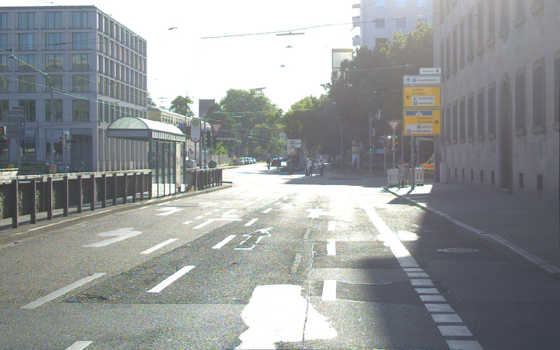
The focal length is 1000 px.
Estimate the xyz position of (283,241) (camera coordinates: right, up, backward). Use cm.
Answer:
(9, -135, -1935)

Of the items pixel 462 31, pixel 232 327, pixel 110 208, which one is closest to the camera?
pixel 232 327

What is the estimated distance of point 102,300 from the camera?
11.0 meters

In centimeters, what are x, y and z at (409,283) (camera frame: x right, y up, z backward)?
(165, -141, -1263)

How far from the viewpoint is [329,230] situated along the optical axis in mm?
22539

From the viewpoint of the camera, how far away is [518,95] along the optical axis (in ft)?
128

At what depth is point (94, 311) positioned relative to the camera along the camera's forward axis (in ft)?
33.3

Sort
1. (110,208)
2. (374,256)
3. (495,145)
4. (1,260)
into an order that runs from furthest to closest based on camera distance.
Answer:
1. (495,145)
2. (110,208)
3. (374,256)
4. (1,260)

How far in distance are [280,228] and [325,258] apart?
707 cm

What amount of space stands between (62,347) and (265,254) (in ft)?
28.0

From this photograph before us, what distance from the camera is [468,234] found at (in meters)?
22.2

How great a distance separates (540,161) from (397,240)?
17039mm

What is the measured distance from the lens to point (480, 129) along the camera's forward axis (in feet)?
164

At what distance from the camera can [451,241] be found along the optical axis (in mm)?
19974

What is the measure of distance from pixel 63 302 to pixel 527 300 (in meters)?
5.11

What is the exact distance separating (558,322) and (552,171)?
24.2m

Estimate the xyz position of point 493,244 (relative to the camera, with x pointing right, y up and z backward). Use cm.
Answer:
(407, -137, -1893)

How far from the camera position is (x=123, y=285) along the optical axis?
12264 mm

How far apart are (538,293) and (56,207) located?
45.9ft

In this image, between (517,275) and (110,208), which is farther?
(110,208)

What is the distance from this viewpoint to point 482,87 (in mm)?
49592

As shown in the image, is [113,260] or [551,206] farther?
[551,206]

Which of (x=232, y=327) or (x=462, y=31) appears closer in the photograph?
(x=232, y=327)
